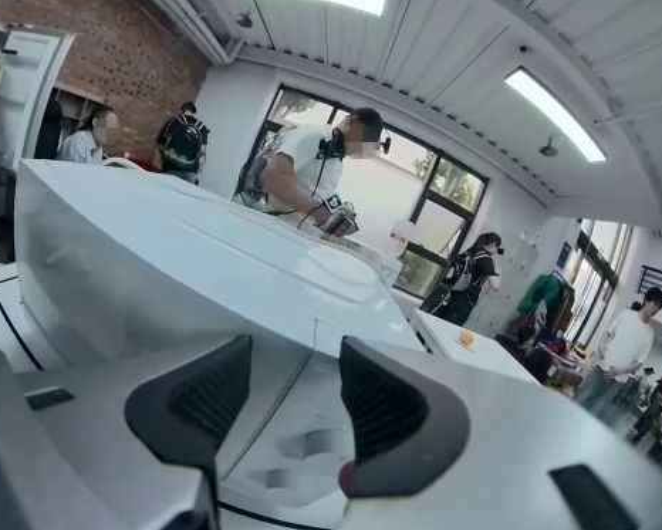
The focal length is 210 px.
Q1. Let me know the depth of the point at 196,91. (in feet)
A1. 7.3 ft

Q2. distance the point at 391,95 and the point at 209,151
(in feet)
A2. 9.0 ft

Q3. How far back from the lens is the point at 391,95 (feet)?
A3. 7.7 ft

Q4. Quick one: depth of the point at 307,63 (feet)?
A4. 7.1 ft

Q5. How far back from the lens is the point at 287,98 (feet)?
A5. 8.6 ft

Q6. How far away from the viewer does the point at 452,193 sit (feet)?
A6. 10.3 ft

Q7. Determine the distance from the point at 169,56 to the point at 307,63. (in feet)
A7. 6.1 ft

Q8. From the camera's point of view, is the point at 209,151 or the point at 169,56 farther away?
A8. the point at 209,151

